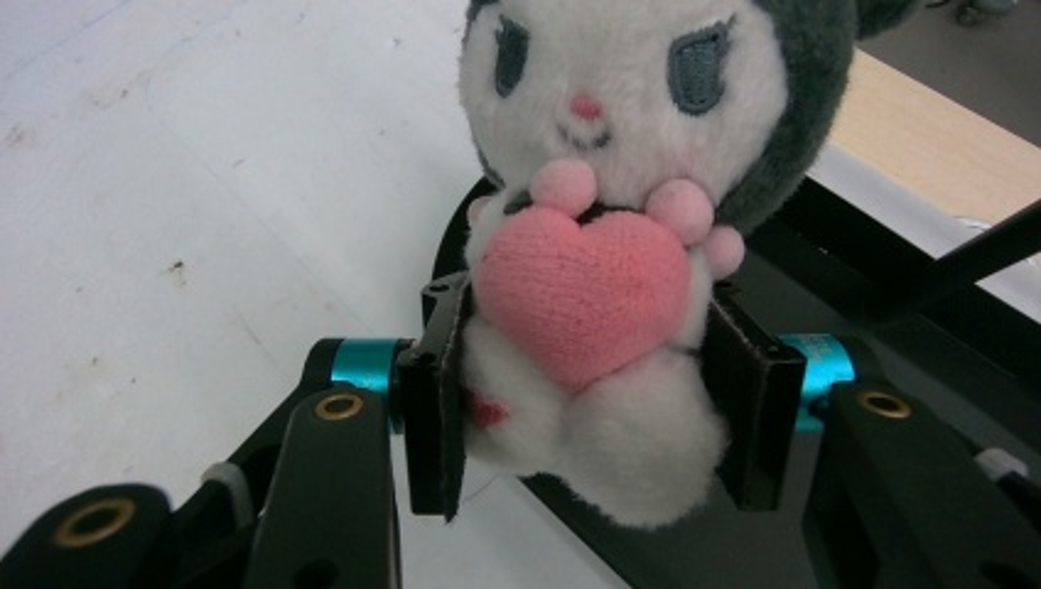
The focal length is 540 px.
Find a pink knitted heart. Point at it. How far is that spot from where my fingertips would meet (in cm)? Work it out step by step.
Where the fingertips would meet: at (562, 325), depth ≈ 11.2 cm
Pink knitted heart: at (580, 285), depth ≈ 7.2 cm
Ahead = object depth − fingertip depth = 7.2 − 11.2 = -4.0 cm
Right of the fingertips ≈ -0.1 cm
Down from the fingertips ≈ -0.8 cm
Straight-line distance = √(ahead² + right² + down²) = √((-4.0)² + (-0.1)² + (-0.8)²) = 4.1 cm
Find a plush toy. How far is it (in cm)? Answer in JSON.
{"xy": [651, 104], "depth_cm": 7.4}
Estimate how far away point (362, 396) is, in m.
0.070
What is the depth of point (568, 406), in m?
0.079
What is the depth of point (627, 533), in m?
0.185
